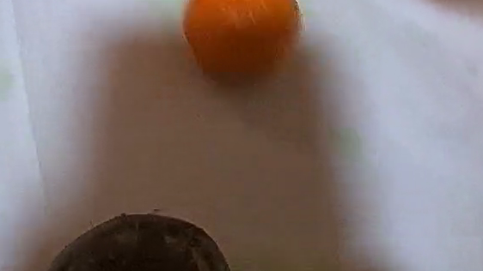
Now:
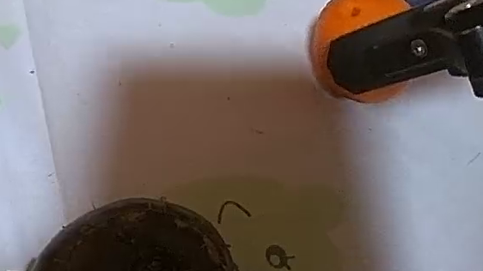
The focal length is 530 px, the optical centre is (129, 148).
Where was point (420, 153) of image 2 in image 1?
[428, 220]
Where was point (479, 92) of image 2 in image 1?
moved
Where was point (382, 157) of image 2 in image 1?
[389, 225]
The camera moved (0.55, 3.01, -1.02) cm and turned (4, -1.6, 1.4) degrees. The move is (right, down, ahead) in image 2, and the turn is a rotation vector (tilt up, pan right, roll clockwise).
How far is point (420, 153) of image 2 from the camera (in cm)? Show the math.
In image 1: (428, 220)
Lens distortion: too large to triangulate
Depth by eye ≈ 16.0 cm
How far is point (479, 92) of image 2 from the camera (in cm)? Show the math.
In image 1: it moved, so can't triangulate
Depth by eye ≈ 8.5 cm
